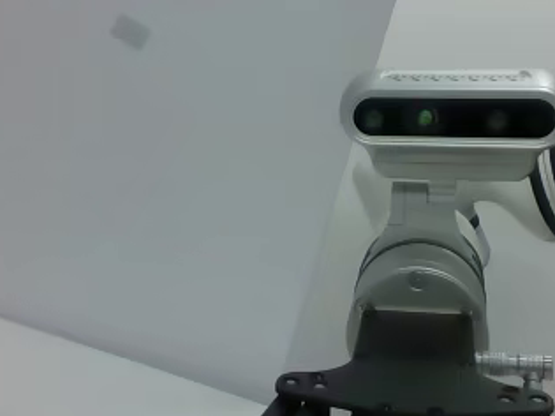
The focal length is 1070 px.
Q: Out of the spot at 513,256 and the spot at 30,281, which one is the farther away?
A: spot at 513,256
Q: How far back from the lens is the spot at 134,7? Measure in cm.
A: 90.4
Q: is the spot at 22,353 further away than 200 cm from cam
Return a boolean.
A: False
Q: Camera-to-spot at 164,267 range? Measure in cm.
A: 91.2
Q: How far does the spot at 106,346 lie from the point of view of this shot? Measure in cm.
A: 91.7
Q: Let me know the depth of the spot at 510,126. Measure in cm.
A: 41.8
